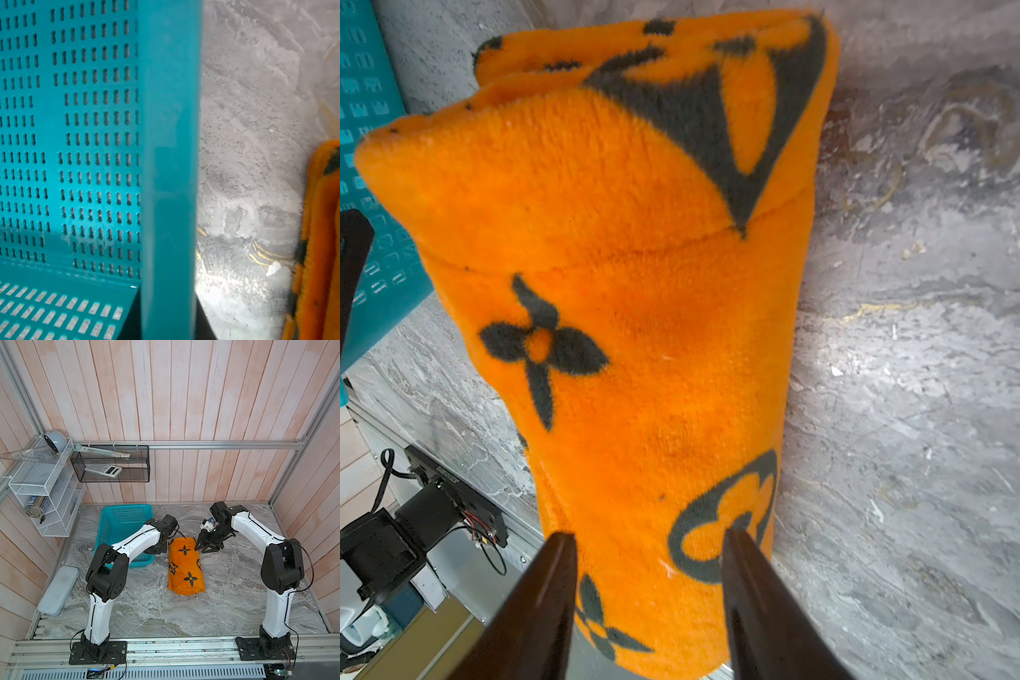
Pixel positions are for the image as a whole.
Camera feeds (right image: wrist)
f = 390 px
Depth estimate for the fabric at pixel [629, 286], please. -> About 98 mm
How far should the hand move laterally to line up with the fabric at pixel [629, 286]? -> 8 mm left
